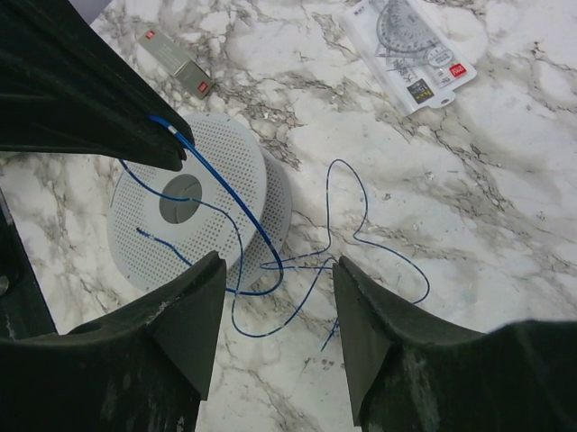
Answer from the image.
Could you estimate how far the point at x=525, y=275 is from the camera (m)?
0.291 metres
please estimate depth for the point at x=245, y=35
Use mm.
492 millimetres
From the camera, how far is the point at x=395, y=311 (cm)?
8.5 centimetres
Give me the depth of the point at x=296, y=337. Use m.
0.348 metres
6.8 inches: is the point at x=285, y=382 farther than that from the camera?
yes
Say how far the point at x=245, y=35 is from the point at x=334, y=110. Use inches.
7.7 inches
